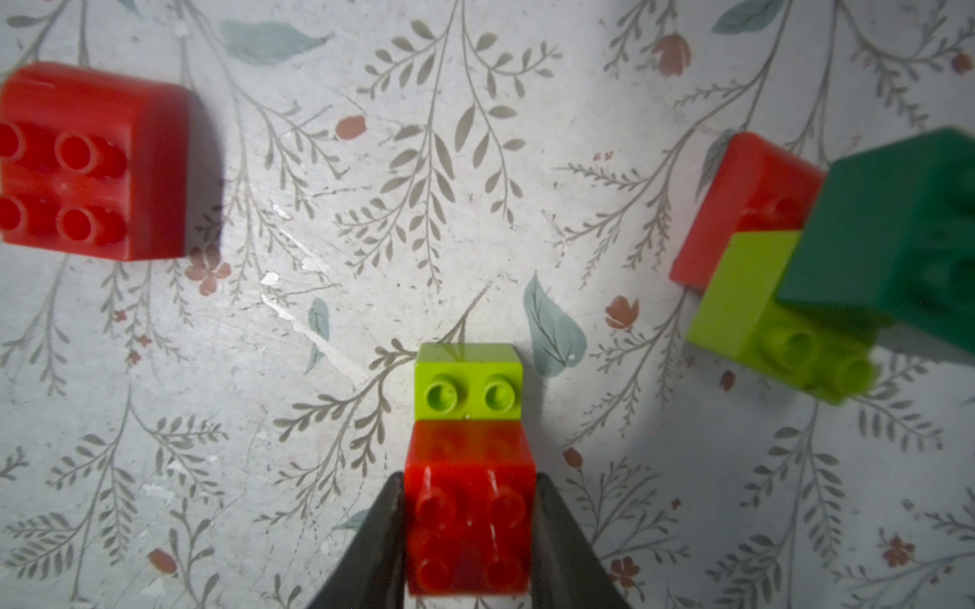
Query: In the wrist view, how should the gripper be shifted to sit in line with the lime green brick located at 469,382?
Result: 0.002 m to the left; 0.022 m up
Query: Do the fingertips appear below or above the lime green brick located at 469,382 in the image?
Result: Below
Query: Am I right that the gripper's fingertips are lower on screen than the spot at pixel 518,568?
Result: No
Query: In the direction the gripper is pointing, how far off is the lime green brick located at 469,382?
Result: Around 0.017 m
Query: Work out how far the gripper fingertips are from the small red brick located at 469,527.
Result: Around 0.011 m
